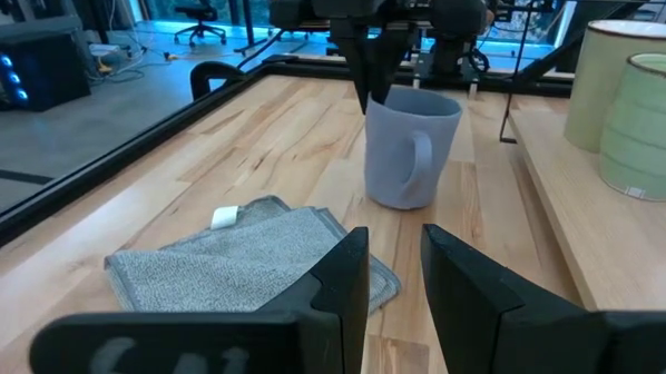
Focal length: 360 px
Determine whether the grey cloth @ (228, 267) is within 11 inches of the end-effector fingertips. Yes
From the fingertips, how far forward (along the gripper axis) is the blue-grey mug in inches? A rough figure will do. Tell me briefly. Around 8 inches to go.
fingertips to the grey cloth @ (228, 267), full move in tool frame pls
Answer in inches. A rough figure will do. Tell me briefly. It's 4 inches left, 4 inches down and 5 inches forward.
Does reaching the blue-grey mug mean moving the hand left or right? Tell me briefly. The blue-grey mug? right.
